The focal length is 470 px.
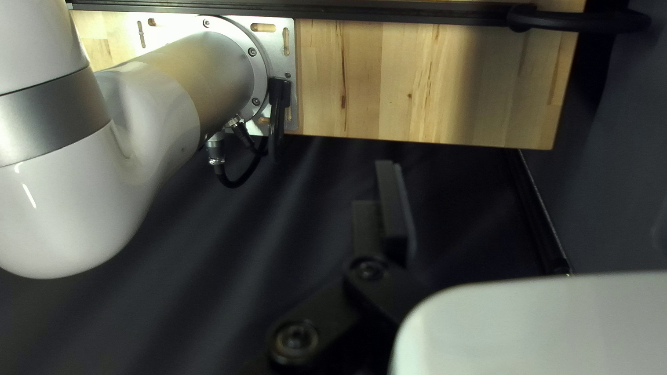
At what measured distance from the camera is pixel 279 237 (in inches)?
29.24

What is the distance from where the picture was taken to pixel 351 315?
9.9 cm

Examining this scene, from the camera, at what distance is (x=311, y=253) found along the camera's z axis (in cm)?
71.2

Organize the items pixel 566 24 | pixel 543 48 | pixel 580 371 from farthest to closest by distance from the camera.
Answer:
pixel 543 48 → pixel 566 24 → pixel 580 371

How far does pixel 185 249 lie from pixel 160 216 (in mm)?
102

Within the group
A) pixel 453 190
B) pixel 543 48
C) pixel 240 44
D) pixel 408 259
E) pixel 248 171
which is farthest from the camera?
pixel 453 190

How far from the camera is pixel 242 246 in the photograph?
717 mm

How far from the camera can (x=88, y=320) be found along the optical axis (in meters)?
0.575

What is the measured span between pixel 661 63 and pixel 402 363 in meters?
0.517

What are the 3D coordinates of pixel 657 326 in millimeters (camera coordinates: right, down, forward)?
(48, 21, 69)

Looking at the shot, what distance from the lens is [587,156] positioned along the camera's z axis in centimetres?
60.5

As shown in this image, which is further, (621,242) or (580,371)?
(621,242)

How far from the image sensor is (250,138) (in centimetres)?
56.0

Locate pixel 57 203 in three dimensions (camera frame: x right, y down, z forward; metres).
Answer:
(-0.158, 0.009, 0.270)

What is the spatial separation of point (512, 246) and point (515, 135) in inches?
10.39

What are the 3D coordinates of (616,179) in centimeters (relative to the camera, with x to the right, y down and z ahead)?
(32.8, -0.9, 53.6)

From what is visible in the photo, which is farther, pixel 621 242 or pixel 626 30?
pixel 621 242

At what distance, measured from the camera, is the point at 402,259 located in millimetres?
109

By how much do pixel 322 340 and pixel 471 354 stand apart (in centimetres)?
3.4

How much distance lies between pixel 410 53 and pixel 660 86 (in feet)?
0.812

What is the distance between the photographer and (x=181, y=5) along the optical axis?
0.495 m

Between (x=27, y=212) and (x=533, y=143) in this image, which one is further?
(x=533, y=143)

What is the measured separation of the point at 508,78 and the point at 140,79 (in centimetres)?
35.2
